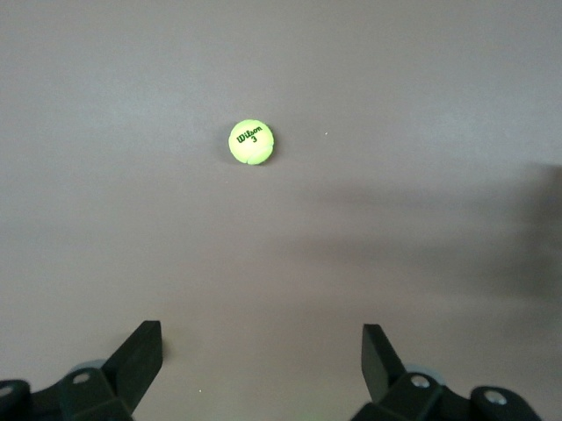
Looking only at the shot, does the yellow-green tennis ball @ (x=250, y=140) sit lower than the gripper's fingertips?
No.
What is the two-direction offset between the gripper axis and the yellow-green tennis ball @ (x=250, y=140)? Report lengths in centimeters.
Move 3.9cm to the left and 14.1cm up.
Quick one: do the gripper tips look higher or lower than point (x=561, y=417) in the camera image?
The gripper tips are higher in the camera image.
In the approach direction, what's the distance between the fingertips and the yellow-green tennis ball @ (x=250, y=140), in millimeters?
354mm or so.
